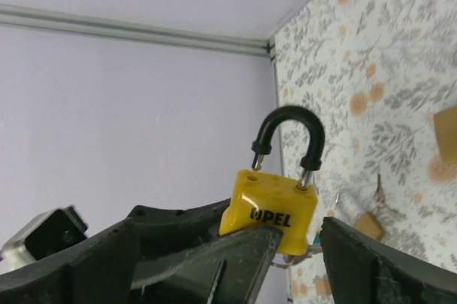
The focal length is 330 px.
Is the black shackle right of the gripper or left of it? Answer: right
Is the yellow OPEL padlock located at 273,200 right of the gripper or left of it? Answer: right
What's the forward offset of the yellow OPEL padlock located at 273,200 from the fingertips along the tool axis? No need to be exact. Answer: 17 mm
Robot, how far forward along the tool axis is the black shackle from your fingertips? No need to be exact. Answer: 47 mm
